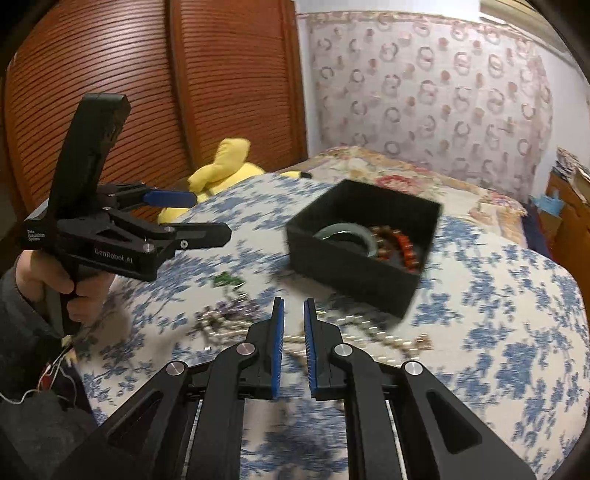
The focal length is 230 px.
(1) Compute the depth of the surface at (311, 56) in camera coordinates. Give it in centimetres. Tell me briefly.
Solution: Estimated at 164.9 centimeters.
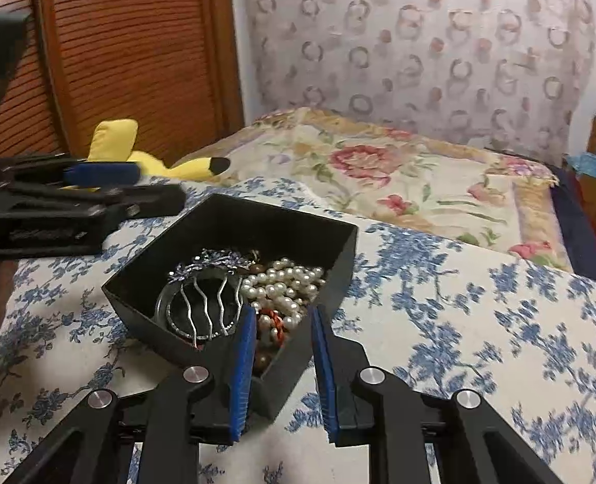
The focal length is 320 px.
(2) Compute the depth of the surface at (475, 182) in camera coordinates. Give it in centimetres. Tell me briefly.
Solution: Estimated at 94.8 centimeters.
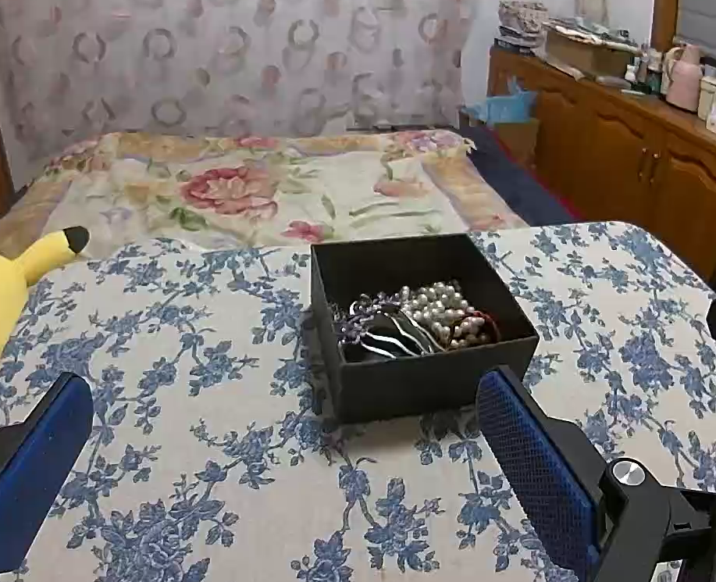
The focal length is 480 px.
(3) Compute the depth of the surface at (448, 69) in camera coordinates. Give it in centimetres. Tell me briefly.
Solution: Estimated at 214.2 centimeters.
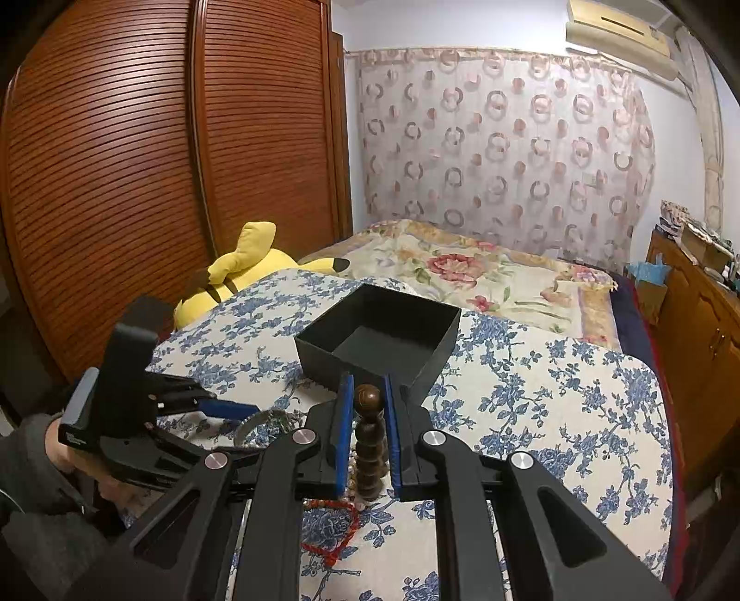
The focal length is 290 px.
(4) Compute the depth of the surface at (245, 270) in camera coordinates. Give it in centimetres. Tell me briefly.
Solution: Estimated at 73.3 centimeters.
